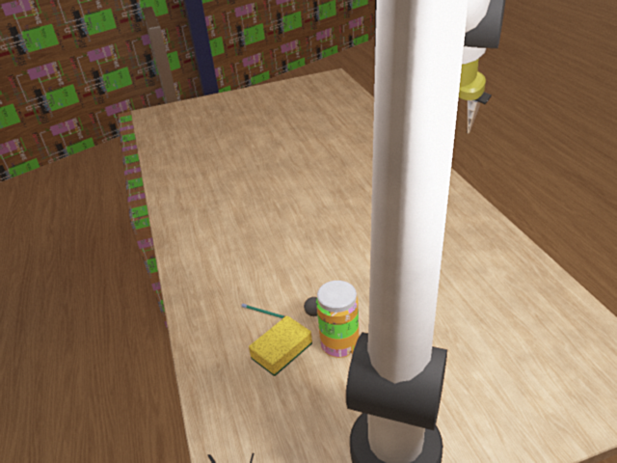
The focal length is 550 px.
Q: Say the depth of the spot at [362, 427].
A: Roughly 0.860 meters.
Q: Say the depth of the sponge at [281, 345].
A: Roughly 1.006 meters.
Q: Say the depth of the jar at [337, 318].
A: Roughly 0.949 meters.
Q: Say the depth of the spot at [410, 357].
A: Roughly 0.677 meters.
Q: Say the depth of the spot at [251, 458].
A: Roughly 0.868 meters.
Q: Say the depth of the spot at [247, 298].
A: Roughly 1.163 meters.
